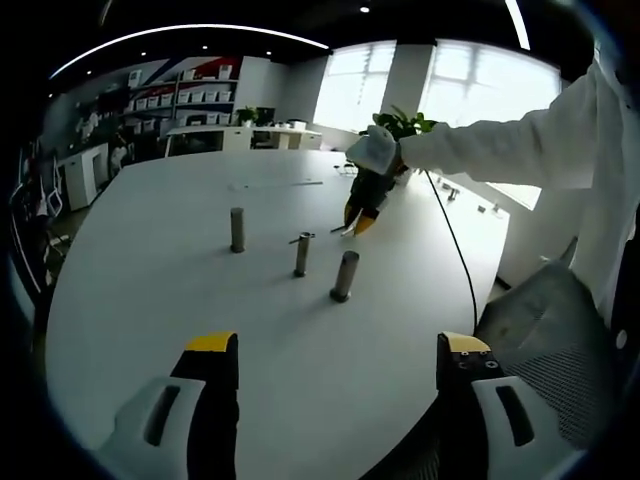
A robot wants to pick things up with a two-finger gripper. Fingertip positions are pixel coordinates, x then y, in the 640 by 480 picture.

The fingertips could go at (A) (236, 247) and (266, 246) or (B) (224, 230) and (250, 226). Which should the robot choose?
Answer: B

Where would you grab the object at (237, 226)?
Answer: [[224, 230], [251, 228]]

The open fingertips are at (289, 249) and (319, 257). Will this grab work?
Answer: Yes

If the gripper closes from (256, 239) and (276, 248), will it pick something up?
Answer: No

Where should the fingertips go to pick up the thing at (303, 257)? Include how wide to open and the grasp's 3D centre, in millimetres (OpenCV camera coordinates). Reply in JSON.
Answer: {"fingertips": [[292, 249], [315, 258]], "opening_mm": 34, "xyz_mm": [-39, 13, 275]}

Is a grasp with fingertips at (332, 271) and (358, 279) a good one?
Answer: Yes

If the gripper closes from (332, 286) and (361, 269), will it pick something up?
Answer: Yes

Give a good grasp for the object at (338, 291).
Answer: [[321, 266], [369, 284]]

